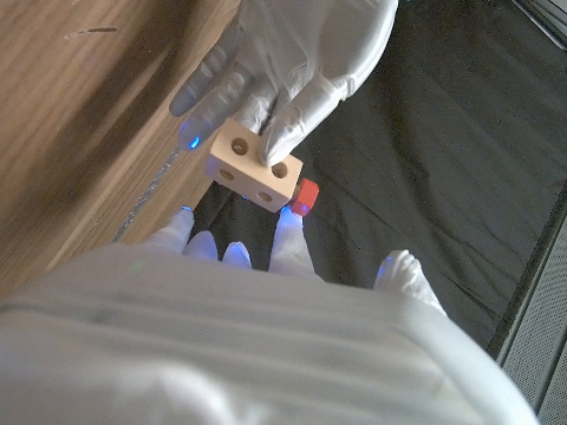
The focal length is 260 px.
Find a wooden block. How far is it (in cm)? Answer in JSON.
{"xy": [234, 169], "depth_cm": 18.5}
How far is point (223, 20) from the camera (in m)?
0.285
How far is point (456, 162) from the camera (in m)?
0.710
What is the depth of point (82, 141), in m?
0.204
